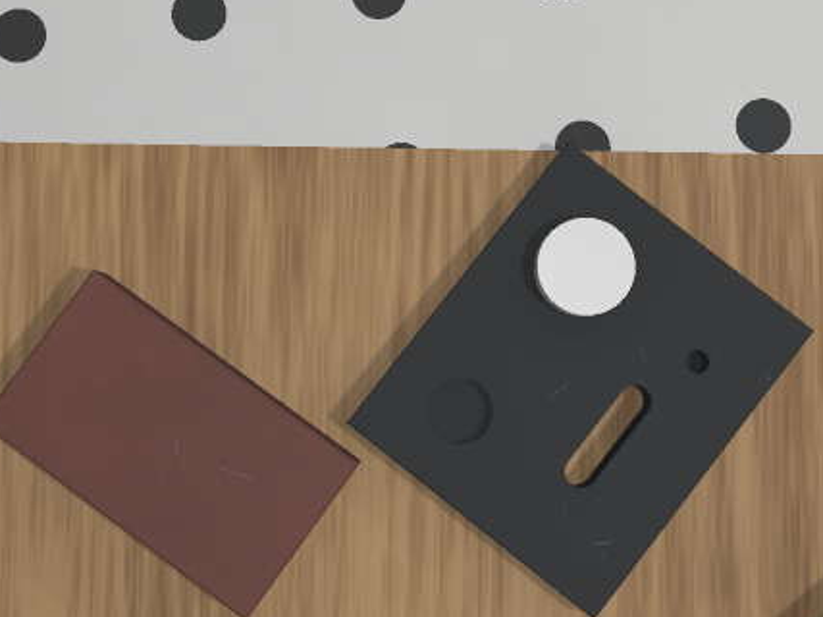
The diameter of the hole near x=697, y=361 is 0.7 centimetres.
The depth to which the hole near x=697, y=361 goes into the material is 0.7 centimetres.
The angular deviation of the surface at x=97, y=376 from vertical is 90°.
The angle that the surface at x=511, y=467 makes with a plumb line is 90°.
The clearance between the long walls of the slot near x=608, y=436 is 0.9 centimetres.
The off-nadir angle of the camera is 4°.
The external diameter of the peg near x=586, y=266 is 2.8 centimetres.
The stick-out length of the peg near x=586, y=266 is 0.7 centimetres.
